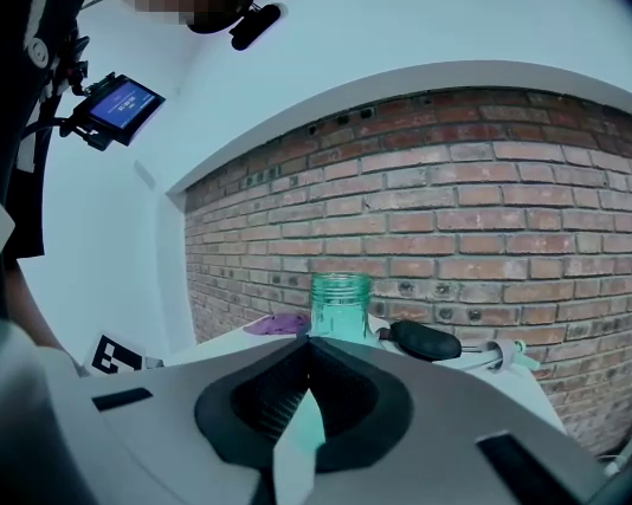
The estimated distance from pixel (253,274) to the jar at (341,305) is 602 mm.
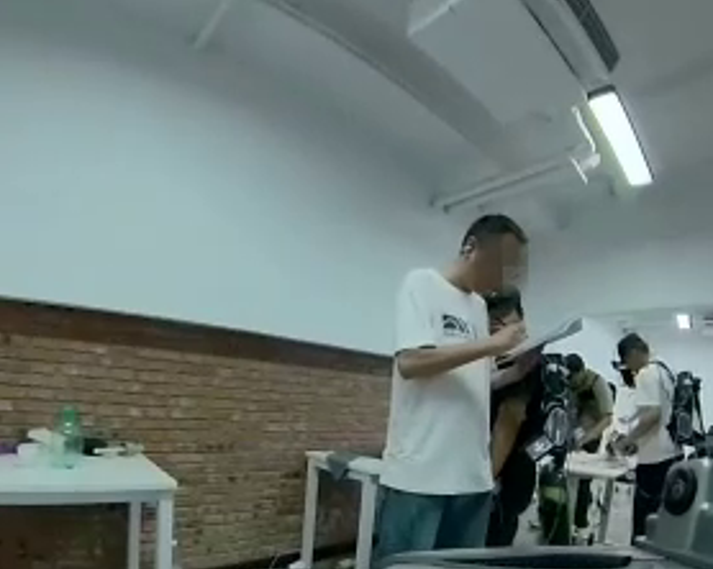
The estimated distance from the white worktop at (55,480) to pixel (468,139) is 3150 mm.
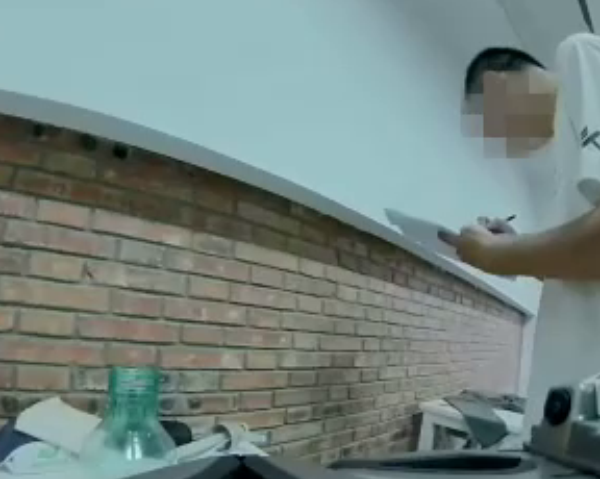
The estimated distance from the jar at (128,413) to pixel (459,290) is 1953 mm.
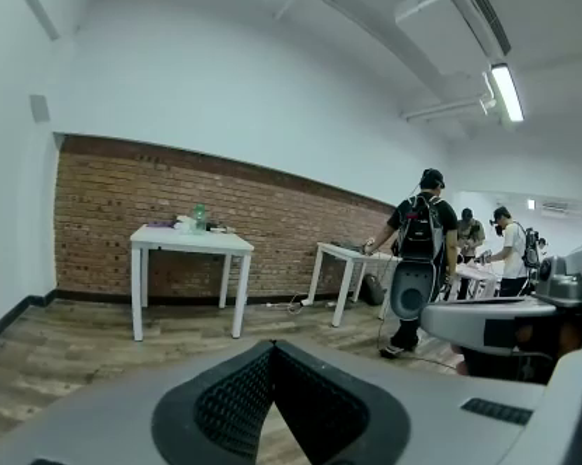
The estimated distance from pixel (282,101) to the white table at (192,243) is 1536 mm.
